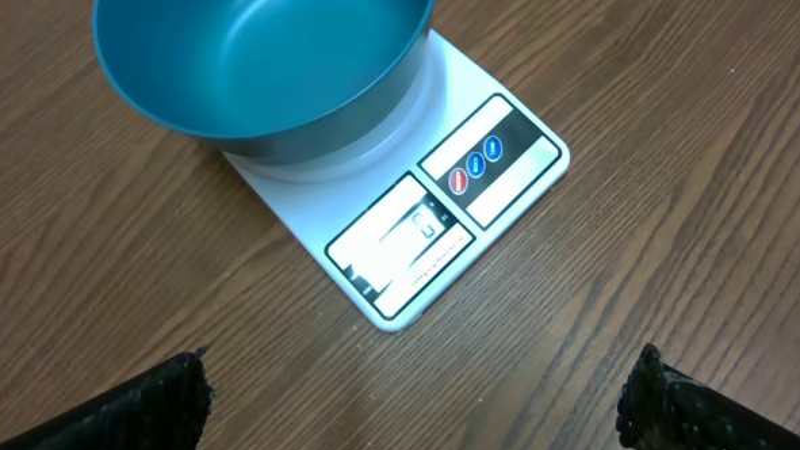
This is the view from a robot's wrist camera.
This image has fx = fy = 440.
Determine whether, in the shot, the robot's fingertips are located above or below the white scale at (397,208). In the shot, the robot's fingertips are below the white scale at (397,208).
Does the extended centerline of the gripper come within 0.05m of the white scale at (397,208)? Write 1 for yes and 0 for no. 1
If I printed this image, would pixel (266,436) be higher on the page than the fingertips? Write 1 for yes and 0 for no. 0.
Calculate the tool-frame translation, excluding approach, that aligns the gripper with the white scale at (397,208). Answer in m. Move 0.015m left and 0.031m down.
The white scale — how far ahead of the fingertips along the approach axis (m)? That'd be 0.160m.
